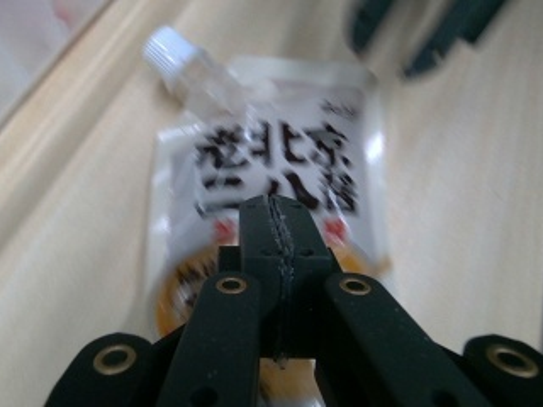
> Which one is more in the foreground, the surface at (x=526, y=207) or the surface at (x=326, y=219)? Return JSON.
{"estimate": "surface at (x=326, y=219)"}
> Camera-to-surface at (x=43, y=307) range? (Unit: m) Return JSON.
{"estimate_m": 0.117}
> Is the surface at (x=530, y=175) less than 0.3 m away from where the picture was taken? Return JSON.
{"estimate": true}
